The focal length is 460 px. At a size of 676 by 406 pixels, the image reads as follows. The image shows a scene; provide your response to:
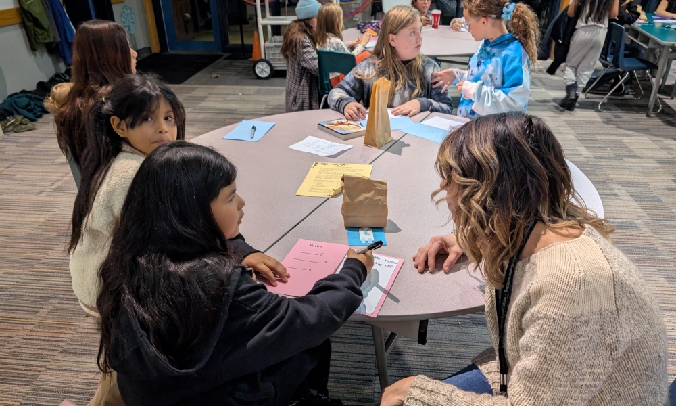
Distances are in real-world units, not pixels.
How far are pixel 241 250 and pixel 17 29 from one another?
5.13m

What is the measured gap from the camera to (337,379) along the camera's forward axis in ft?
6.09

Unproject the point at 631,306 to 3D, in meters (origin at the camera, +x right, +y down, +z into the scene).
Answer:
(0.54, 0.19, 0.84)

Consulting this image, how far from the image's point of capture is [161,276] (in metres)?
0.93

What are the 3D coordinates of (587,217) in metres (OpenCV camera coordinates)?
(0.52, 0.03, 0.96)

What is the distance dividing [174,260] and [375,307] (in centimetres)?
50

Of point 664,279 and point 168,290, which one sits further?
point 664,279

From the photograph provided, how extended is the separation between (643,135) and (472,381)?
3.89 meters

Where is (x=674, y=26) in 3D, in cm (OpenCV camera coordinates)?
(337, -176, 460)

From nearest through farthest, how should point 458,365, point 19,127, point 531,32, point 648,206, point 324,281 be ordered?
point 324,281 < point 458,365 < point 531,32 < point 648,206 < point 19,127

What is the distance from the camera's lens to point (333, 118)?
97.2 inches

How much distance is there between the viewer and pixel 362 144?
214 centimetres

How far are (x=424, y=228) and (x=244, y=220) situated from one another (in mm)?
585

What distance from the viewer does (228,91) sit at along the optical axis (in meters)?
5.38

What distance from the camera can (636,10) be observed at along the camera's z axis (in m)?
4.87

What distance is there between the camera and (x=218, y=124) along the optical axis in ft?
14.5

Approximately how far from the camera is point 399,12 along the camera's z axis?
8.06 feet

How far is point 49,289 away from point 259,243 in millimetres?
1554

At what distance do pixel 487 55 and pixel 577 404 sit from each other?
6.64 feet

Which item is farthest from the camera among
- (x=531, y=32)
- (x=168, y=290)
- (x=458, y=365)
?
(x=531, y=32)

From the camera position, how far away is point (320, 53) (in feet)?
10.3

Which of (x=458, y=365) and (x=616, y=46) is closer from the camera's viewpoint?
(x=458, y=365)

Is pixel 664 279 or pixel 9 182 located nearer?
pixel 664 279
